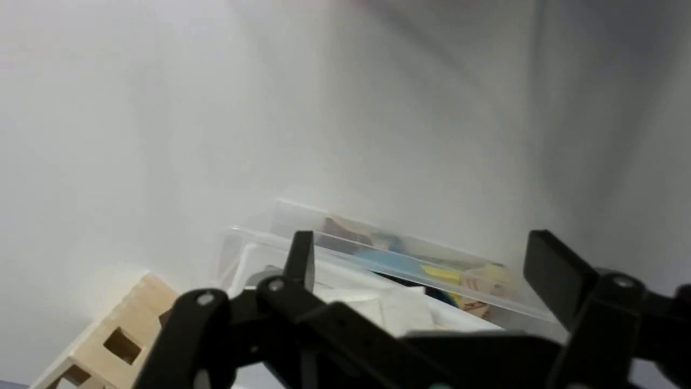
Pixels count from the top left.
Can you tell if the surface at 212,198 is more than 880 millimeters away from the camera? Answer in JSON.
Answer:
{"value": false}
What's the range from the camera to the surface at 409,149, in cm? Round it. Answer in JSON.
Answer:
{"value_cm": 41}
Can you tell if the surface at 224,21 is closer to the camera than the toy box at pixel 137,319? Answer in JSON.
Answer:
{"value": true}
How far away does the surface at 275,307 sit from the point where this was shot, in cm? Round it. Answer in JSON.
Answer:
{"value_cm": 11}
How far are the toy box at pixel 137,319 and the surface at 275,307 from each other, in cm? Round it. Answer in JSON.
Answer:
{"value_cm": 44}
